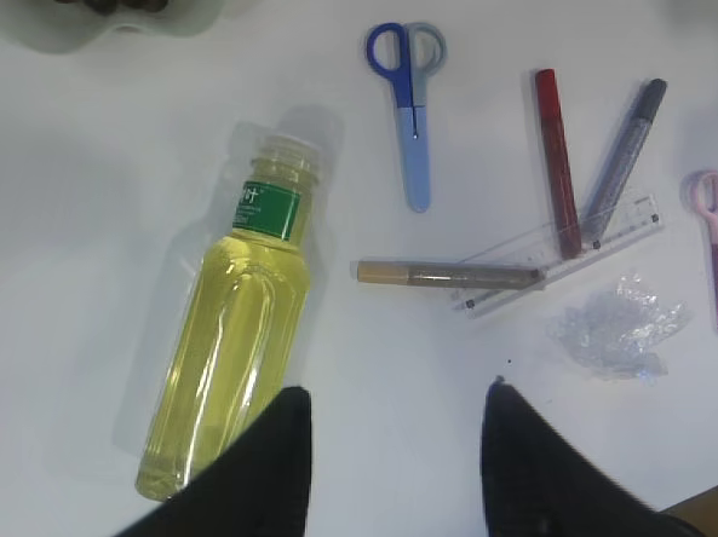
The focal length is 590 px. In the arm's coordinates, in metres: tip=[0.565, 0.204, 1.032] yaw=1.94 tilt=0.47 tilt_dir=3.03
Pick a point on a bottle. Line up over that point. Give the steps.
Bottle: pixel (227, 368)
Spot straight below the gripper: (299, 337)
Error right in the image ≈ -0.041 m
Error up in the image ≈ -0.011 m
Image right, in the arm's axes = (cos(yaw), sin(yaw)) = (cos(1.94), sin(1.94)) = (-0.361, 0.933)
Image up, in the arm's axes = (-sin(yaw), cos(yaw)) = (-0.933, -0.361)
Move = error right * image right + error up * image up = -0.041 * (-0.361, 0.933) + (-0.011) * (-0.933, -0.361) = (0.025, -0.034) m
New position = tip + move = (0.565, 0.204) + (0.025, -0.034) = (0.590, 0.170) m
Distance to move = sqrt(0.025^2 + (-0.034)^2) = 0.042 m
Lined up before moving (within 0.02 m)? 0.042 >= 0.02, so no
